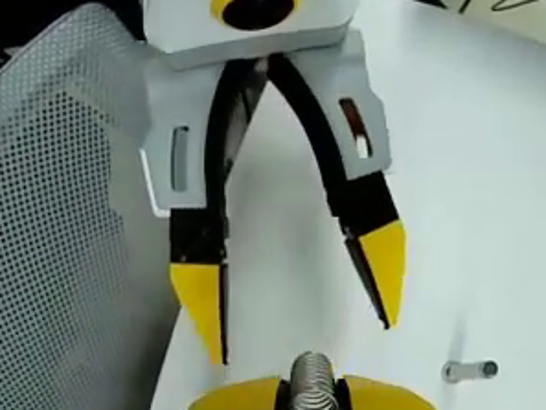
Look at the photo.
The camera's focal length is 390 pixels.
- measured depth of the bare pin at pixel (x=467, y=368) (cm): 20.6
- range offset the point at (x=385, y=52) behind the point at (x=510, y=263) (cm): 9.8
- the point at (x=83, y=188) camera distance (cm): 22.8
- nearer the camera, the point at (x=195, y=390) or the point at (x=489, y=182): point at (x=195, y=390)
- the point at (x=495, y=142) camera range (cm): 31.8
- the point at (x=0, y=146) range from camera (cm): 17.2
